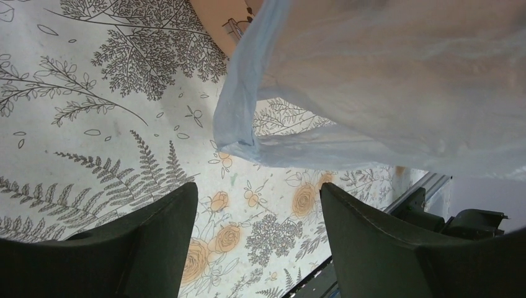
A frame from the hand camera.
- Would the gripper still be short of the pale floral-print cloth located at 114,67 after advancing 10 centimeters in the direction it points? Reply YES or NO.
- NO.
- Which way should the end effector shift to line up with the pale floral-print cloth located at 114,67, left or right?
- Left.
